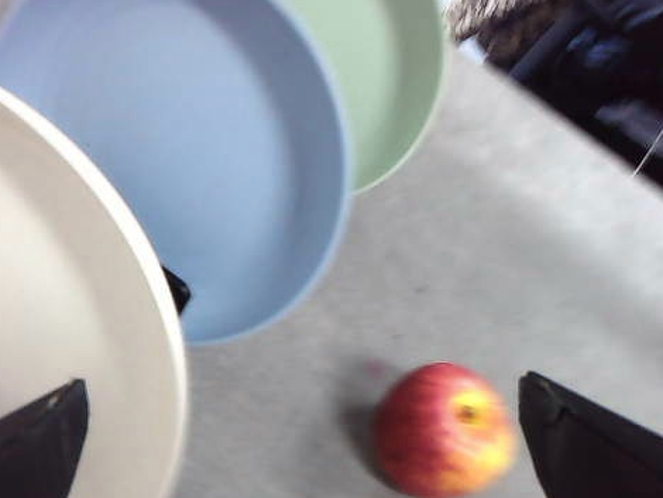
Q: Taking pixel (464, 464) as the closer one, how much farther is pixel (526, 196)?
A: 29.3 centimeters
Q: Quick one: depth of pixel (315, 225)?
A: 31.4 centimeters
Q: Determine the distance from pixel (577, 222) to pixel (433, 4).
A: 33.3 centimeters
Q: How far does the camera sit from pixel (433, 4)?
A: 39.6 centimeters
